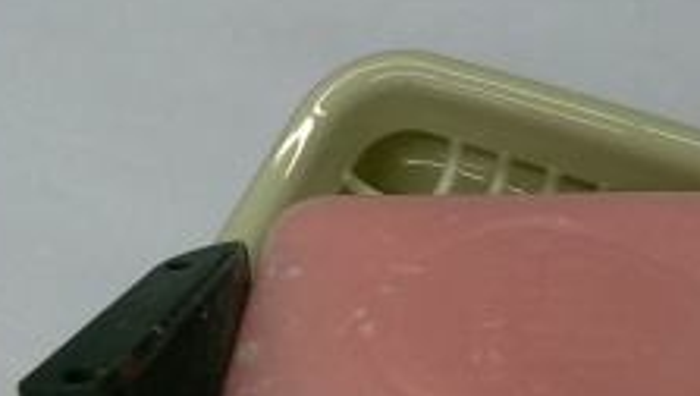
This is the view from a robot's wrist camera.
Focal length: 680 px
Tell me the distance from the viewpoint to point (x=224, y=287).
3.4 in
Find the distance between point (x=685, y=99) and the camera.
5.7 in
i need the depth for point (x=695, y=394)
2.5 in
